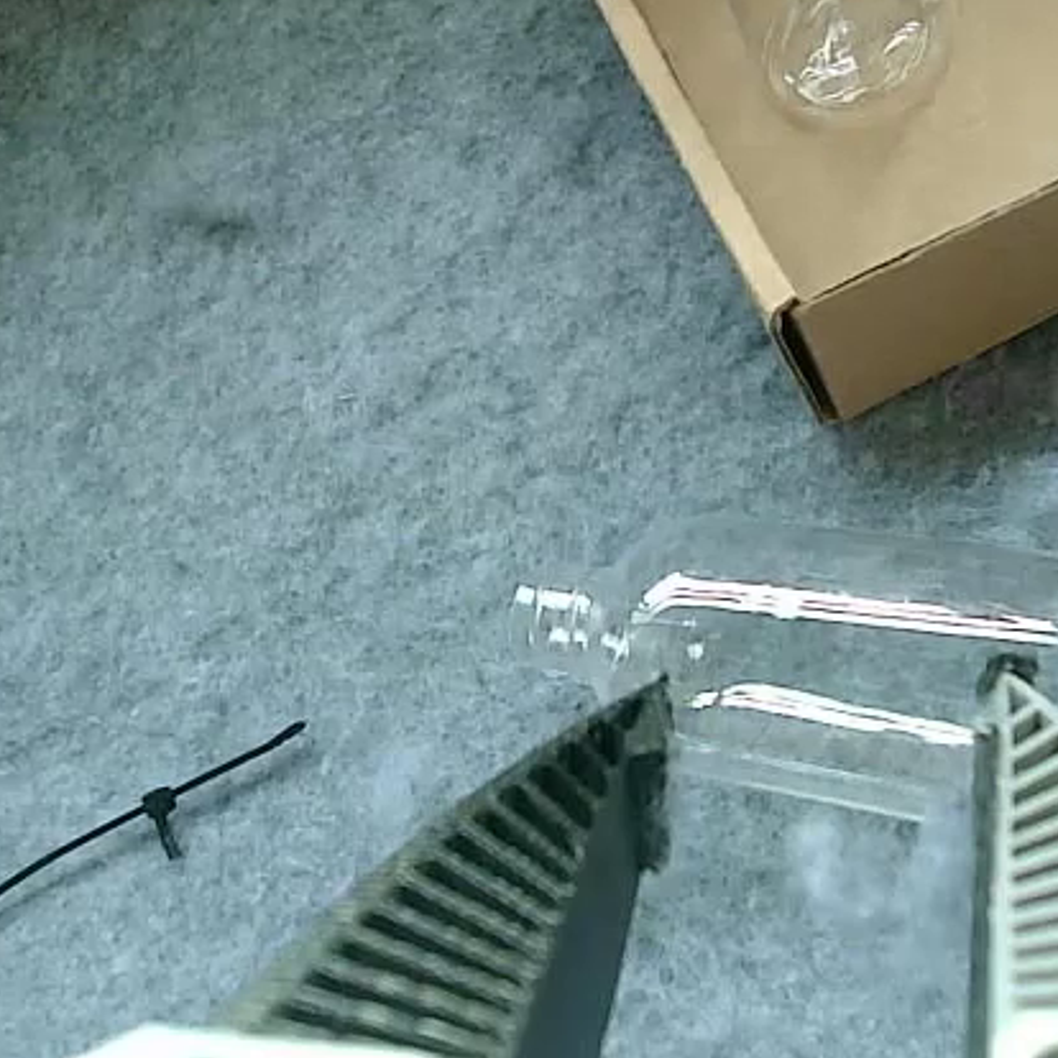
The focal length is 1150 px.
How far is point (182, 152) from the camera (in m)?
0.29
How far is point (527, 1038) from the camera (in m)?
0.09
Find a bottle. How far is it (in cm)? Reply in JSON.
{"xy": [821, 652], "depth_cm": 19.8}
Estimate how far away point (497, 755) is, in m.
0.21
